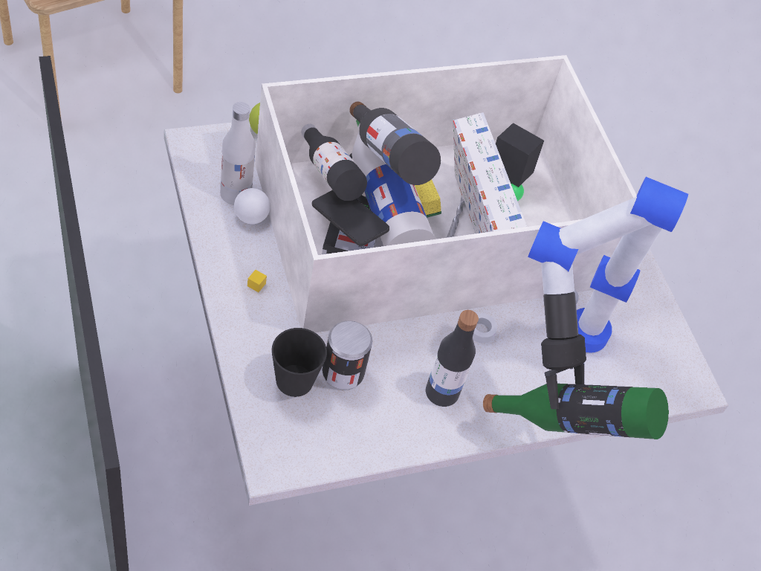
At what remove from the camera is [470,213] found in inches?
87.41

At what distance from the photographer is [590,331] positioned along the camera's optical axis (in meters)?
2.09

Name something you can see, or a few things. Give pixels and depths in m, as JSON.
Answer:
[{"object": "box", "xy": [484, 178], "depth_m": 2.069}]

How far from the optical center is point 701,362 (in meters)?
2.14

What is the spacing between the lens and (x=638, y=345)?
2142mm

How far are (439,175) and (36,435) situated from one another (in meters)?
1.21

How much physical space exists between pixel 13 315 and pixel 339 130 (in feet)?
3.92

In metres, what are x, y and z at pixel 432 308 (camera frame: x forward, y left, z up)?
(2.099, -0.095, -0.041)

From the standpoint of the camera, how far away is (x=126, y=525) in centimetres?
269.1

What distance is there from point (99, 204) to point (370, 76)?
1.33 meters

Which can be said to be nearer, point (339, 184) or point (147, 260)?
point (339, 184)

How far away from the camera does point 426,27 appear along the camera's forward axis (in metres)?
3.83

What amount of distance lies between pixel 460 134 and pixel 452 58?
5.626 ft

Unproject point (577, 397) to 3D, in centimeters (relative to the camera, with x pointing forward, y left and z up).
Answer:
(177.8, -30.0, -17.1)

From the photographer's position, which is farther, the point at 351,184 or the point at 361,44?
the point at 361,44

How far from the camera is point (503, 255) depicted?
201.8 cm

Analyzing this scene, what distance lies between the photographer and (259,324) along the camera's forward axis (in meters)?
2.05

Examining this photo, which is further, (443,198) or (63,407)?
(63,407)
